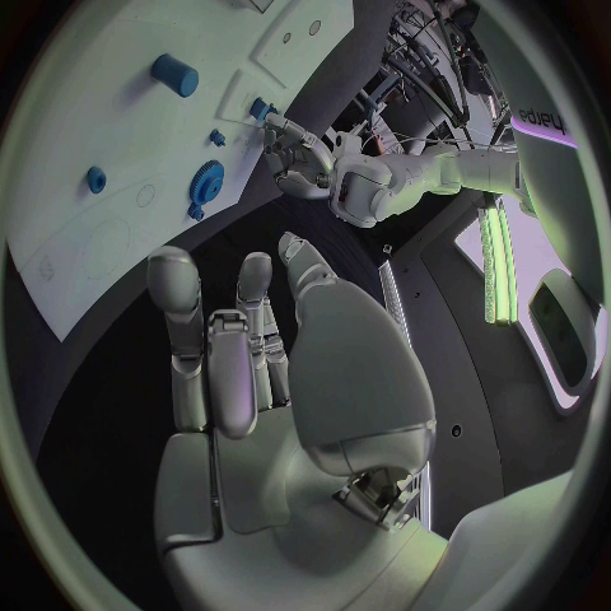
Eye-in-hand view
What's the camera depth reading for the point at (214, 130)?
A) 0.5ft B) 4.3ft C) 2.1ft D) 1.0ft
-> A
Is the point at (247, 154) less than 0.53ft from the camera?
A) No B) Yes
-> A
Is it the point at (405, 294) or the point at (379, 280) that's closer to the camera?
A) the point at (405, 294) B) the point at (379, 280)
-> A
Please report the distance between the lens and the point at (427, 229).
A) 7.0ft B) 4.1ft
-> A
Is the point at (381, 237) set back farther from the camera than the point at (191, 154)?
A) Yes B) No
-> A
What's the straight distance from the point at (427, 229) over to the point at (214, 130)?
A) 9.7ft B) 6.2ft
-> A
